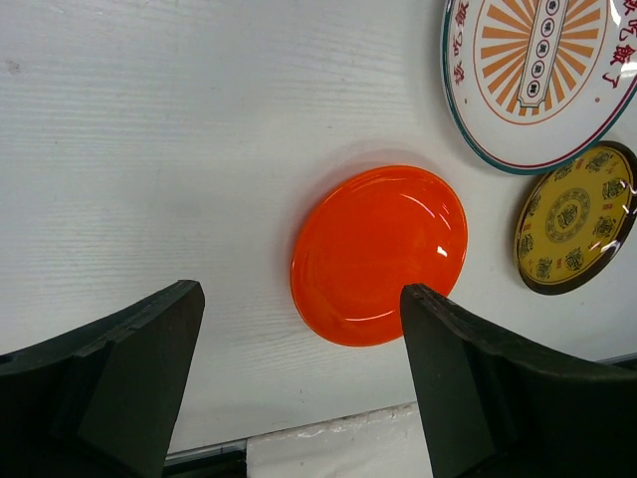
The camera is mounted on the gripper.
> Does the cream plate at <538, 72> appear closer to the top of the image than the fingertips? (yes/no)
Yes.
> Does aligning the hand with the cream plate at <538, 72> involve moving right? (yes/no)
yes
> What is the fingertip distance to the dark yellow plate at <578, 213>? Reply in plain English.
Distance from the claw tips to the dark yellow plate at <578, 213> is estimated at 13.5 inches.
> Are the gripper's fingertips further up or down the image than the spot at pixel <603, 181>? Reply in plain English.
The gripper's fingertips are further down in the image.
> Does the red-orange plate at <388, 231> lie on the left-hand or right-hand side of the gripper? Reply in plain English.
Horizontally, the red-orange plate at <388, 231> is offset from the gripper to the right.
